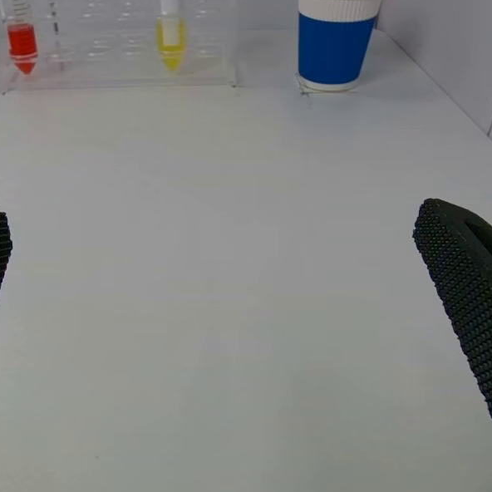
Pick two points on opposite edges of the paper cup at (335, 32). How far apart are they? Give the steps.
True size ≈ 6.3 cm
Endpoints: (298, 32), (371, 32)
Size in the image = 371 − 298 = 73 px
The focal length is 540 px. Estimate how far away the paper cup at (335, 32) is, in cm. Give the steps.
Depth = focal length × true size ÷ size in the image = 540 × 6.3 ÷ 73 = 46.6 cm
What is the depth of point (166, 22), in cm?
50.3
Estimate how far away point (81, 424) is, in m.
0.246
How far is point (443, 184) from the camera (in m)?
0.392
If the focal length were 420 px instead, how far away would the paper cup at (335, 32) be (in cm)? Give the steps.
Depth = focal length × true size ÷ size in the image = 420 × 6.3 ÷ 73 = 36.2 cm
